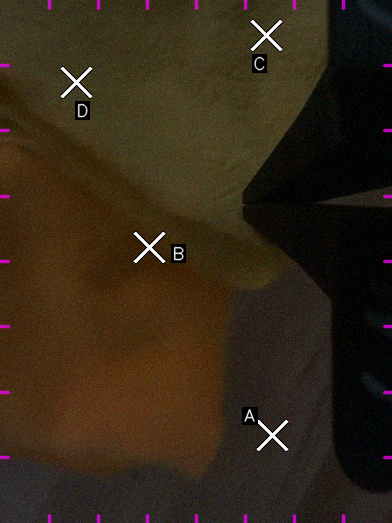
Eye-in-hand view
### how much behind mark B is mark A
about 63 mm

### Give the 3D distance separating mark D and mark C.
about 80 mm

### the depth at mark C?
about 140 mm

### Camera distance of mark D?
about 127 mm

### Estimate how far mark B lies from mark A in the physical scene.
about 133 mm

